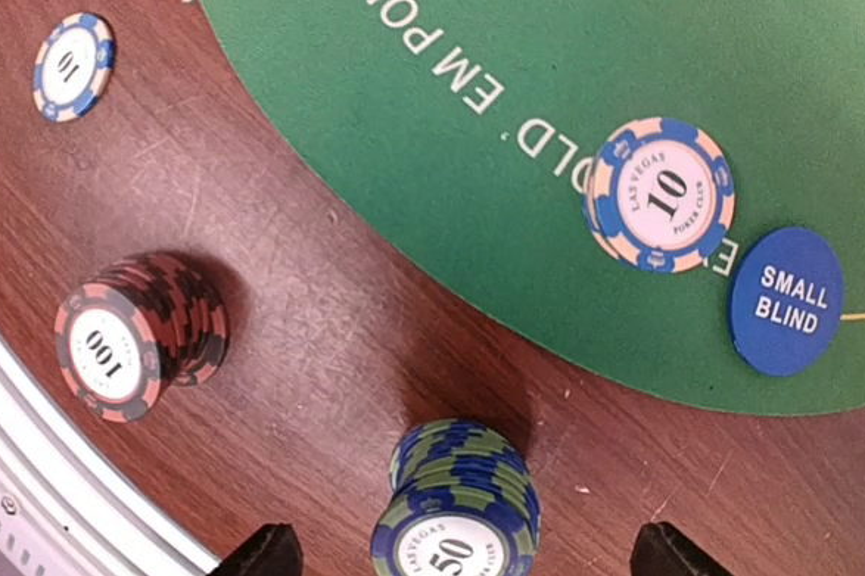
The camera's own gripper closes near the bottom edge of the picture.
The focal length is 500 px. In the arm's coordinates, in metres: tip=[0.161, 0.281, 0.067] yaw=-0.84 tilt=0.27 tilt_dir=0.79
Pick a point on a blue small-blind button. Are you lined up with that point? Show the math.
Blue small-blind button: at (786, 299)
Going straight down, the gripper lands at: (466, 520)
Offset right in the image: about 0.102 m
Offset up in the image: about 0.043 m
Image right, in the arm's axes = (cos(yaw), sin(yaw)) = (cos(-0.84), sin(-0.84)) = (0.667, -0.745)
Image up, in the arm's axes = (-sin(yaw), cos(yaw)) = (0.745, 0.667)
Move = offset right * image right + offset up * image up = 0.102 * (0.667, -0.745) + 0.043 * (0.745, 0.667) = (0.100, -0.047) m
Target = tip + move = (0.161, 0.281) + (0.100, -0.047) = (0.261, 0.234) m
Distance to move = sqrt(0.100^2 + (-0.047)^2) = 0.110 m
Lined up (within 0.02 m)? 0.110 >= 0.02, so no
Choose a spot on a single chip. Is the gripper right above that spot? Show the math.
Single chip: at (72, 65)
Going straight down, the gripper lands at: (466, 520)
Offset right in the image: about -0.135 m
Offset up in the image: about 0.129 m
Image right, in the arm's axes = (cos(yaw), sin(yaw)) = (cos(-0.84), sin(-0.84)) = (0.667, -0.745)
Image up, in the arm's axes = (-sin(yaw), cos(yaw)) = (0.745, 0.667)
Move = offset right * image right + offset up * image up = -0.135 * (0.667, -0.745) + 0.129 * (0.745, 0.667) = (0.006, 0.187) m
Target = tip + move = (0.161, 0.281) + (0.006, 0.187) = (0.167, 0.468) m
Distance to move = sqrt(0.006^2 + 0.187^2) = 0.187 m
Lined up (within 0.02 m)? 0.187 >= 0.02, so no
